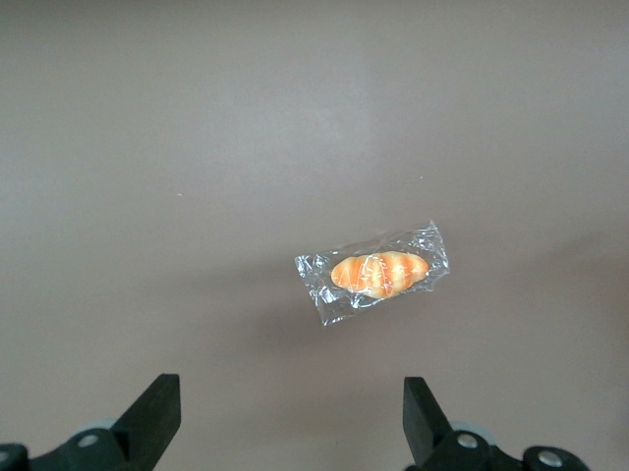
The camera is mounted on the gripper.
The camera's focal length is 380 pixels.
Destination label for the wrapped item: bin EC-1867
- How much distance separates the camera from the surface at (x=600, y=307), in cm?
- Depth: 56.8 cm.
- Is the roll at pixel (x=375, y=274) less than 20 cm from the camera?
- No.
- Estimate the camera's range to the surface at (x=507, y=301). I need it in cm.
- That's 56.5 cm.
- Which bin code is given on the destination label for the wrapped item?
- EC-1867
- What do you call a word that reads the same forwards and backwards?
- A palindrome
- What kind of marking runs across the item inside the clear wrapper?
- Orange-brown stripes
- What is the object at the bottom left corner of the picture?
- It is a black gripper finger with a visible round screw or bolt.
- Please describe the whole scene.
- A small bread-like item with a striped, golden surface lies in a clear plastic wrapper on a plain greyish-beige surface. Two black gripper fingers reach in from the bottom left and bottom right corners.
